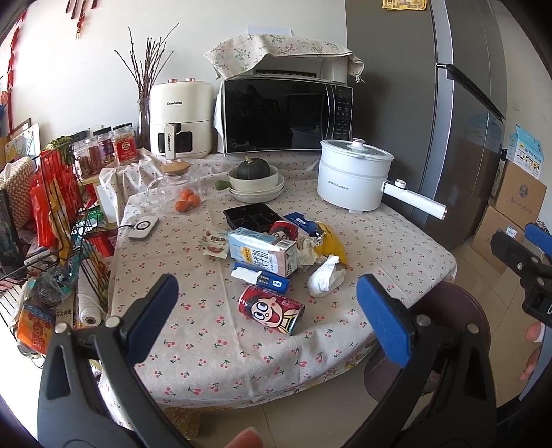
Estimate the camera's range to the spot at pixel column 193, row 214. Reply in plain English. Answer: I'd estimate 55.1 cm.
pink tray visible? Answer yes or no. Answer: no
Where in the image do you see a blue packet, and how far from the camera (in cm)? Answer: column 262, row 277, 30.8 cm
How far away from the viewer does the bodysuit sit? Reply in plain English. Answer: This photo doesn't show any bodysuit.
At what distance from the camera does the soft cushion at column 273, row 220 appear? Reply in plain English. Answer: This photo doesn't show any soft cushion.
